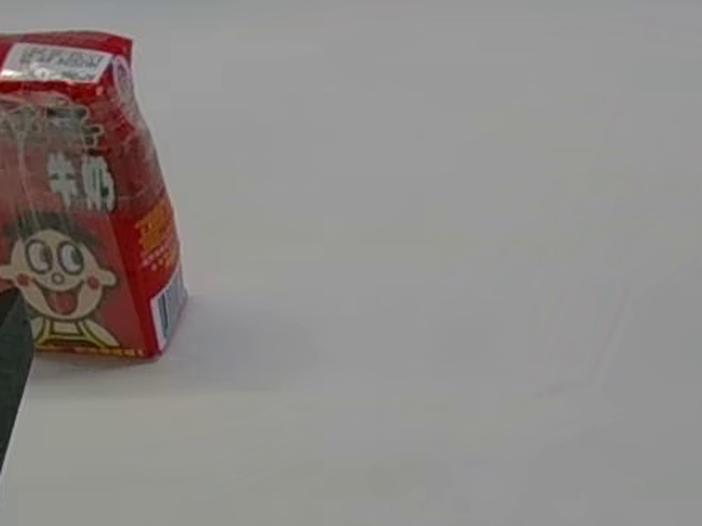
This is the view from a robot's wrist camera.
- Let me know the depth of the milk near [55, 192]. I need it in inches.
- Approx. 10.1 in.
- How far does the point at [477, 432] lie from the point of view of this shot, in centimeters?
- Approx. 25.6 cm.
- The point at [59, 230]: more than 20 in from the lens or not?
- No.
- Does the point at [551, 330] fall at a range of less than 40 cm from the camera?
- Yes.
